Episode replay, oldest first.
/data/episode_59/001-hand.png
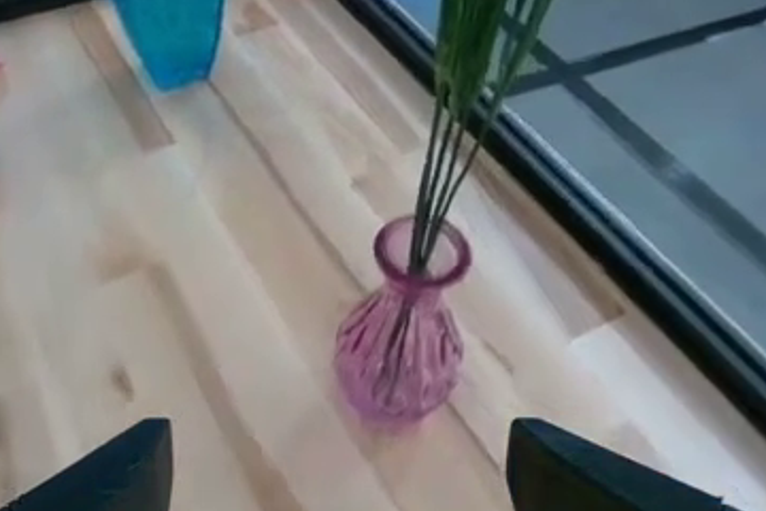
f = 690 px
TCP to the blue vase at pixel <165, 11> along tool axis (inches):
16
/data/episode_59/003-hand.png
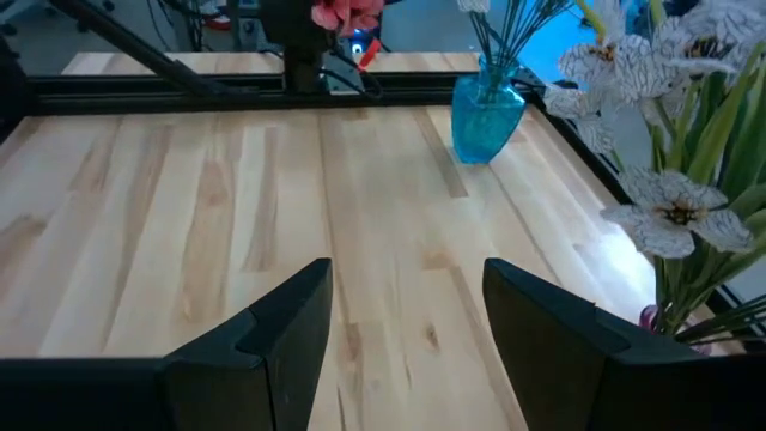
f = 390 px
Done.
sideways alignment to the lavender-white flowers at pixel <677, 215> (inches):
right by 3
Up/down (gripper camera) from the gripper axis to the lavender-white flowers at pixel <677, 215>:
up
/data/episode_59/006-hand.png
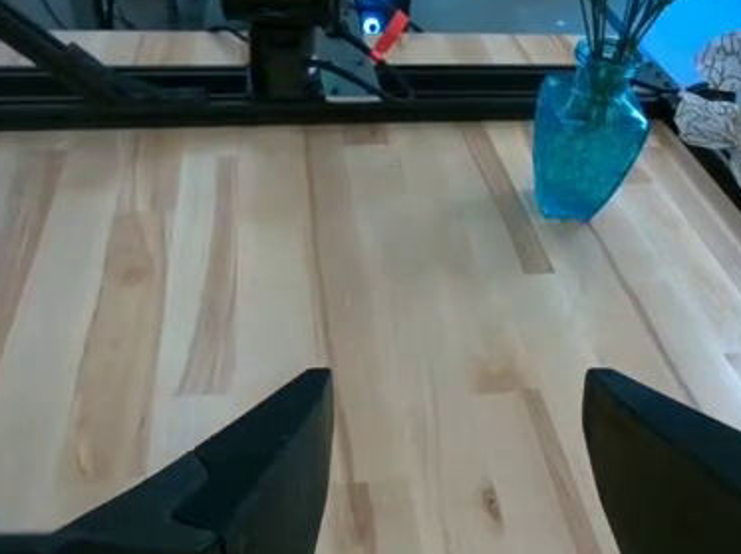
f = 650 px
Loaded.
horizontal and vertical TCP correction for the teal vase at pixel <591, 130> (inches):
right by 4, then up by 0
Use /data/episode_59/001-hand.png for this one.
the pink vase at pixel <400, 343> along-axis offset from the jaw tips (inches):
7
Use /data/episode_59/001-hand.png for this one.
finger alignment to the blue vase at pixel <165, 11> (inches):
left by 4, then up by 4
